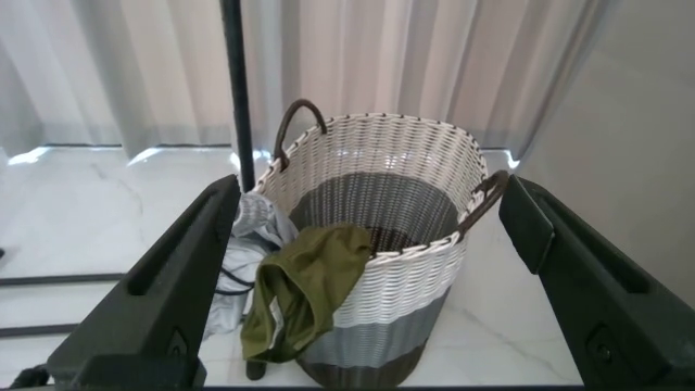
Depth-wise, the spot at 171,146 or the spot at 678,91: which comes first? The spot at 678,91
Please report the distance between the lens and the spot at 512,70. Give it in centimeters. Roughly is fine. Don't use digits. One hundred thirty-four centimetres
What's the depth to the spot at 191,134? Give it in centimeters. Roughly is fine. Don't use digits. One hundred thirty-nine centimetres
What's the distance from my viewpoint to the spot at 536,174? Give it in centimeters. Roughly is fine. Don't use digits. One hundred twenty-one centimetres
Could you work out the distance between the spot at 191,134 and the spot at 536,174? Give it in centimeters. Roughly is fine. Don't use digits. One hundred thirty centimetres
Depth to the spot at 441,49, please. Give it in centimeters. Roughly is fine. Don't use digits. One hundred twenty-four centimetres
